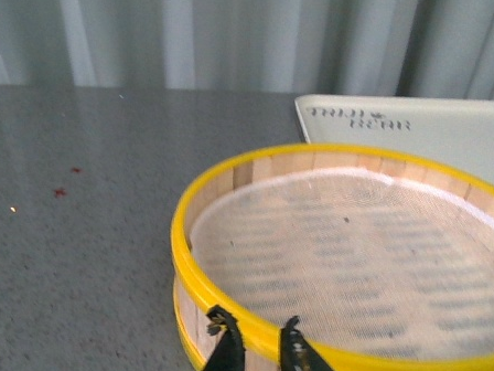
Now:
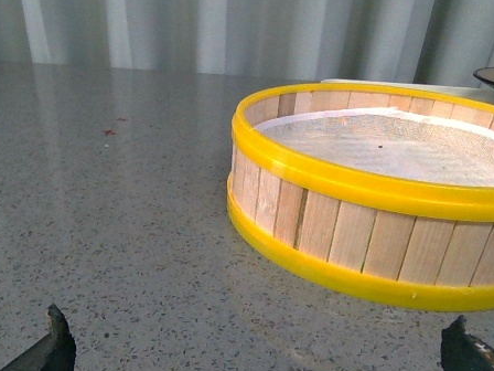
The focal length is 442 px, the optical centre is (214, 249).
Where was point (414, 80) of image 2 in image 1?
[397, 88]
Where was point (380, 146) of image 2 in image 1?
[347, 218]
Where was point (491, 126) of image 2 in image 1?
[466, 197]
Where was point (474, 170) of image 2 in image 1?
[446, 250]
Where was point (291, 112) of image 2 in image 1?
[249, 180]
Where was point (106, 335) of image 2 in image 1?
out of view
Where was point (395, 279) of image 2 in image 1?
out of view
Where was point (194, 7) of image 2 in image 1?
[158, 20]
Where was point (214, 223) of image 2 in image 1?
[159, 335]
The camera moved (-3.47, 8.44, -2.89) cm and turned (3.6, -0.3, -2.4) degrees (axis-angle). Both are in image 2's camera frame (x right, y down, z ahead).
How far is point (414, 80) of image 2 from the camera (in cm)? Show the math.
Match in image 1: (397, 88)
Lens distortion: small
Corrected for the turn = (397, 88) rotated by (-3.6, 0.3, 2.4) degrees = (402, 126)
Disparity in y = 126 - 80 = 46 px
Pixels from centre = 126 - 249 = -123 px
Depth = (focal length · move down - pixels from centre · move ahead) / disparity = (442 · 8.44 - (-123) · (-2.89)) / 46 = (3730.48 - 355.47) / 46 = 3375.01 / 46 = 73.4 cm
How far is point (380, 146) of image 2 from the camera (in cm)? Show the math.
Match in image 1: (347, 218)
Lens distortion: small
Corrected for the turn = (347, 218) rotated by (-3.6, 0.3, 2.4) degrees = (350, 251)
Disparity in y = 251 - 146 = 105 px
Pixels from centre = 251 - 249 = 2 px
Depth = (focal length · move down - pixels from centre · move ahead) / disparity = (442 · 8.44 - 2 · (-2.89)) / 105 = (3730.48 - (-5.78)) / 105 = 3736.26 / 105 = 35.6 cm
